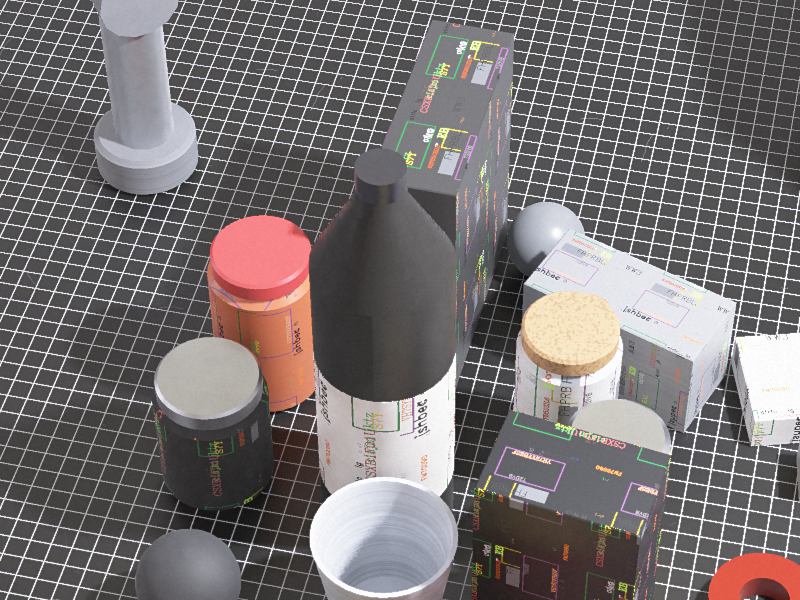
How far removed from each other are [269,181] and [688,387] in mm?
385

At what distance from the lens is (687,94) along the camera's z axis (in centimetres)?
178.6

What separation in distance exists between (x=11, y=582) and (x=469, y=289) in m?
0.36

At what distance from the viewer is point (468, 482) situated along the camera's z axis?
5.023 ft

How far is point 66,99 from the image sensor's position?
1.79 m

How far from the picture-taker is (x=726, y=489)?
152.5 centimetres

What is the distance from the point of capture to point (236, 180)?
1726 millimetres

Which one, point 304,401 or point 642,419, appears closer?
point 642,419

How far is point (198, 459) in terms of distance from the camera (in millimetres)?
1470

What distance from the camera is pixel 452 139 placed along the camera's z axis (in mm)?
1470

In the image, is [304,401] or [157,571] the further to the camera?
[304,401]

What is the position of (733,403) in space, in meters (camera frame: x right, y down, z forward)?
(0.230, 0.072, 1.575)

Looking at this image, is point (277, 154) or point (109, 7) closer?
point (109, 7)

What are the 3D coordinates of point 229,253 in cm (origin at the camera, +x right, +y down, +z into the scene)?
(-11.2, -3.1, 149.7)

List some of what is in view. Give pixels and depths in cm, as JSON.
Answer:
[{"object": "box", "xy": [652, 323], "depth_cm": 152.3}]

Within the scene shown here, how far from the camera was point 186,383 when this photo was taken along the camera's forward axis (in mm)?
1461

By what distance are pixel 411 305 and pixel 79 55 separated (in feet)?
1.97

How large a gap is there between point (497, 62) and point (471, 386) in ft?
0.75
